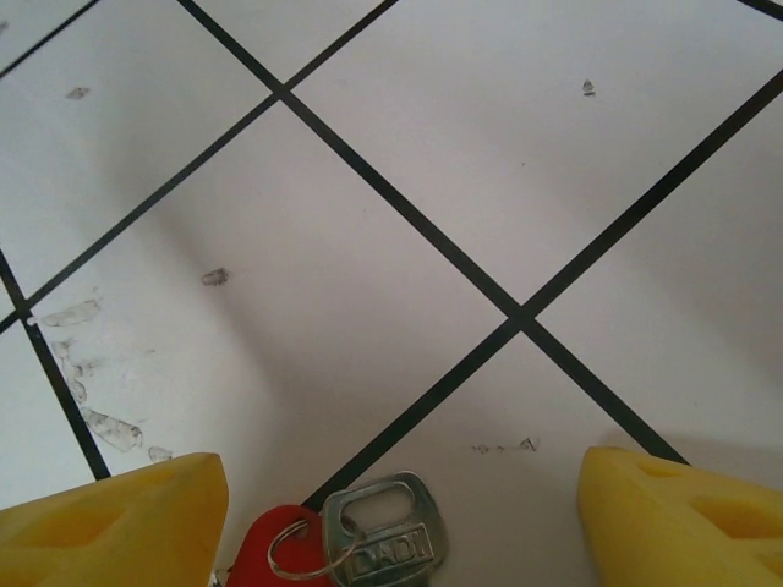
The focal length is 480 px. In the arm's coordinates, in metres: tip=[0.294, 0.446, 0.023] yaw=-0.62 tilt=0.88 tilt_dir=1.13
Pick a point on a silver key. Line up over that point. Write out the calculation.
Silver key: pixel (400, 553)
Going straight down, the gripper lands at: (411, 478)
Gap right in the image ≈ -0.002 m
Gap up in the image ≈ -0.014 m
Image right, in the arm's axes = (cos(yaw), sin(yaw)) = (cos(-0.62), sin(-0.62)) = (0.814, -0.581)
Image up, in the arm's axes = (-sin(yaw), cos(yaw)) = (0.581, 0.814)
Move = gap right · image right + gap up · image up = -0.002 · (0.814, -0.581) + (-0.014) · (0.581, 0.814) = (-0.010, -0.010) m
New position = tip + move = (0.294, 0.446) + (-0.010, -0.010) = (0.284, 0.436) m
Distance to move = √((-0.010)² + (-0.010)²) = 0.014 m
Lined up to begin with (within 0.02 m)? 0.014 < 0.02, so yes
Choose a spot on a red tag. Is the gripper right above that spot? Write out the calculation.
Red tag: pixel (297, 555)
Going straight down, the gripper lands at: (411, 478)
Gap right in the image ≈ -0.023 m
Gap up in the image ≈ -0.014 m
Image right, in the arm's axes = (cos(yaw), sin(yaw)) = (cos(-0.62), sin(-0.62)) = (0.814, -0.581)
Image up, in the arm's axes = (-sin(yaw), cos(yaw)) = (0.581, 0.814)
Move = gap right · image right + gap up · image up = -0.023 · (0.814, -0.581) + (-0.014) · (0.581, 0.814) = (-0.027, 0.002) m
New position = tip + move = (0.294, 0.446) + (-0.027, 0.002) = (0.267, 0.448) m
Distance to move = √((-0.027)² + 0.002²) = 0.027 m
Lined up (within 0.02 m)? 0.027 ≥ 0.02, so no
